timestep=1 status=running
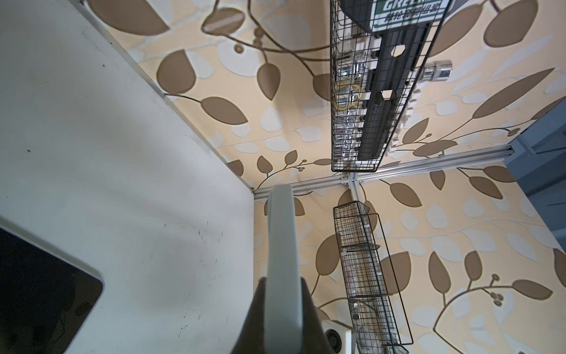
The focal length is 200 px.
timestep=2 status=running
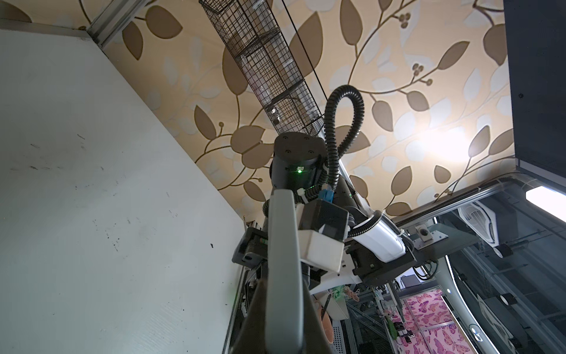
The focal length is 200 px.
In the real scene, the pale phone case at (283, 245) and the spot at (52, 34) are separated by 27 inches, point to point.
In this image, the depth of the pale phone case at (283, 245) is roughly 3 inches.
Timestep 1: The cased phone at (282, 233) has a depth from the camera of 3 inches.
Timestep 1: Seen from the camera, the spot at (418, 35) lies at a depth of 8 inches.
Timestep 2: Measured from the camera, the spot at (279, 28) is 20 inches away.
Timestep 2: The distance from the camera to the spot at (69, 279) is 11 inches.
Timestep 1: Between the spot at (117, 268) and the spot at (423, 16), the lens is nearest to the spot at (423, 16).
